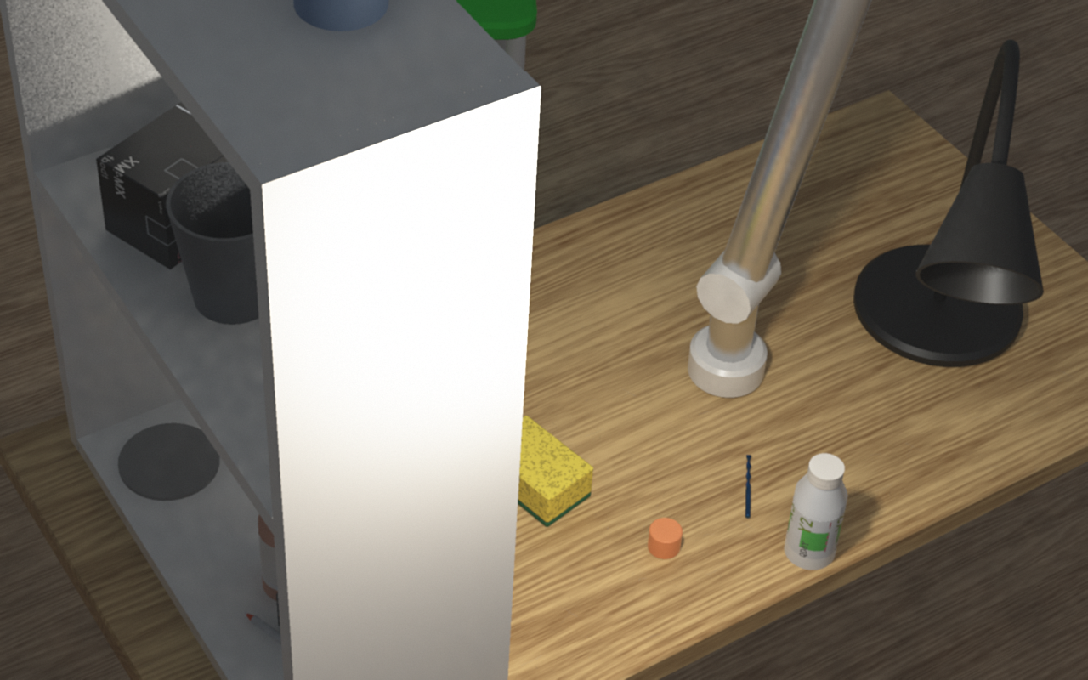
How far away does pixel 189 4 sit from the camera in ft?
4.407

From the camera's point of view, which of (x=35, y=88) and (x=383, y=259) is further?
(x=35, y=88)

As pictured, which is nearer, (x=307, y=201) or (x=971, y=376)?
(x=307, y=201)

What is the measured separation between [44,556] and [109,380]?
1070 millimetres

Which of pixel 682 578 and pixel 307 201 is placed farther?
pixel 682 578

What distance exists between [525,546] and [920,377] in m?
0.436

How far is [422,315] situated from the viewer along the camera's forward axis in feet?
4.516

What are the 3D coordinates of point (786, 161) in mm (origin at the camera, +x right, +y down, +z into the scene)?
(205, -151, 1807)

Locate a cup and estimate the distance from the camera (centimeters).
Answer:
[216,260], 152.7 centimeters

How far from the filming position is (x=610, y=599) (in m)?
1.837

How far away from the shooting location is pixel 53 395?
310.1 centimetres

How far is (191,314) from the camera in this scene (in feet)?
5.225

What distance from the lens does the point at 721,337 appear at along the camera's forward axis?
198.0 centimetres

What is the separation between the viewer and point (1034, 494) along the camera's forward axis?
10.007 ft

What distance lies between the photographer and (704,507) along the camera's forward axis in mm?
1916

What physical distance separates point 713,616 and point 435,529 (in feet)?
1.251

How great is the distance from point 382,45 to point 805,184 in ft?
3.246

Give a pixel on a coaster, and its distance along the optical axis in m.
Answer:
(168, 461), 1.898 m

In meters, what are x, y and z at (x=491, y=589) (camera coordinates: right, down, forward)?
(-0.040, 0.189, 1.627)
